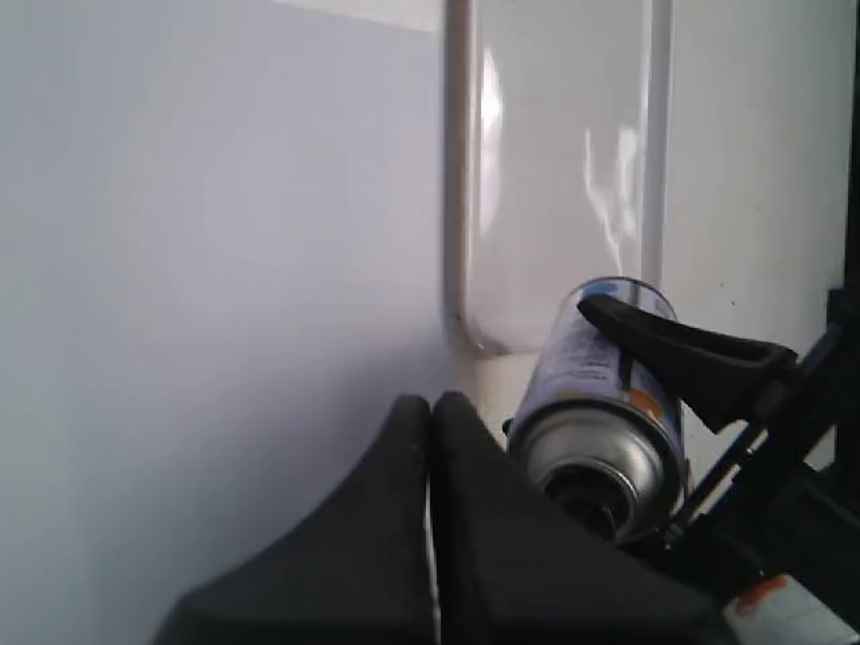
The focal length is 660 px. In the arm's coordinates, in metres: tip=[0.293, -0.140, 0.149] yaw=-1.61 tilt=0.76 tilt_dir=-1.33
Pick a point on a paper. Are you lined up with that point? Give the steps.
Paper: at (202, 269)
Going straight down, the gripper lands at: (122, 322)
Gap right in the image ≈ 0.030 m
Gap up in the image ≈ 0.016 m
Image right, in the arm's axes = (cos(yaw), sin(yaw)) = (cos(-1.61), sin(-1.61)) = (-0.039, -0.999)
Image up, in the arm's axes = (-sin(yaw), cos(yaw)) = (0.999, -0.039)
Move = gap right × image right + gap up × image up = 0.030 × (-0.039, -0.999) + 0.016 × (0.999, -0.039) = (0.015, -0.031) m
New position = tip + move = (0.293, -0.140) + (0.015, -0.031) = (0.308, -0.171) m
Distance to move = √(0.015² + (-0.031)²) = 0.034 m
Lined up (within 0.02 m)? 0.034 ≥ 0.02, so no
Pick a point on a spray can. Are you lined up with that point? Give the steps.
Spray can: at (601, 403)
Going straight down, the gripper lands at: (122, 322)
Gap right in the image ≈ 0.100 m
Gap up in the image ≈ -0.019 m
Image right, in the arm's axes = (cos(yaw), sin(yaw)) = (cos(-1.61), sin(-1.61)) = (-0.039, -0.999)
Image up, in the arm's axes = (-sin(yaw), cos(yaw)) = (0.999, -0.039)
Move = gap right × image right + gap up × image up = 0.100 × (-0.039, -0.999) + (-0.019) × (0.999, -0.039) = (-0.023, -0.099) m
New position = tip + move = (0.293, -0.140) + (-0.023, -0.099) = (0.270, -0.239) m
Distance to move = √((-0.023)² + (-0.099)²) = 0.102 m
Lined up (within 0.02 m)? 0.102 ≥ 0.02, so no
